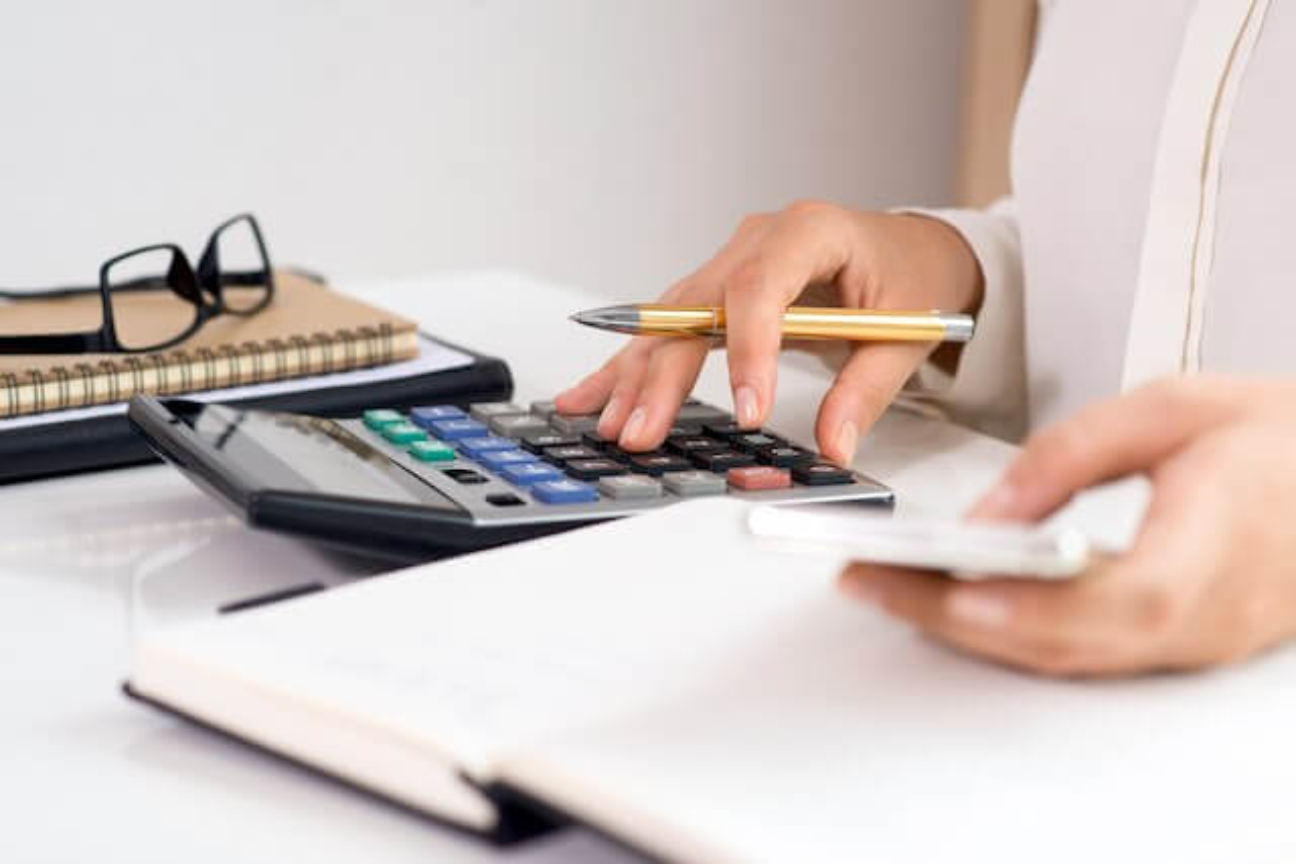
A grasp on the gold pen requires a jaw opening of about 9 mm.
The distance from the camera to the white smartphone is 532 mm.
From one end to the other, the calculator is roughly 208 mm.
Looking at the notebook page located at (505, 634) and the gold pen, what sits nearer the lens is the notebook page.
